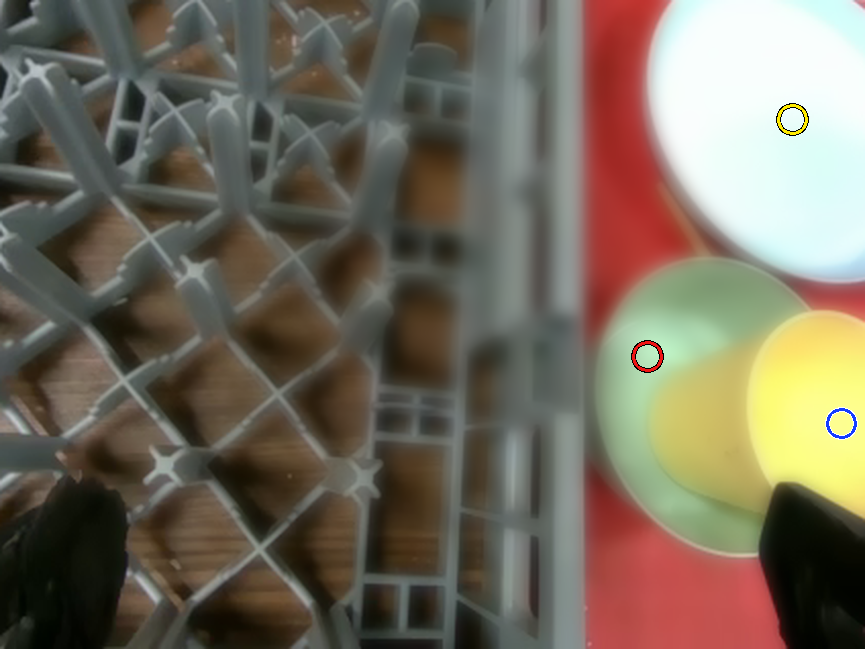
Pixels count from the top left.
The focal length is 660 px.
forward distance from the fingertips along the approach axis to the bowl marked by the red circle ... 7.6 in.
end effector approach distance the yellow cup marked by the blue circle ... 5.3 in.
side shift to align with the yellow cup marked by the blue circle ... Right 6.1 in.
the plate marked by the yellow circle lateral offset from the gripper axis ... Right 7.7 in.
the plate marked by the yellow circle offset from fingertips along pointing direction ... 11.8 in.
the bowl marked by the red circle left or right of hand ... Right.
